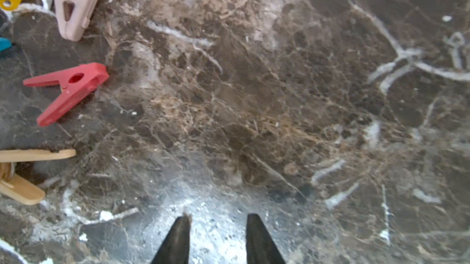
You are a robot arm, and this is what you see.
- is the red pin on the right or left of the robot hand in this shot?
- left
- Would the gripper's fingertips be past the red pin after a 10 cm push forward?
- yes
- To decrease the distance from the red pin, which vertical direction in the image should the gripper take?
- up
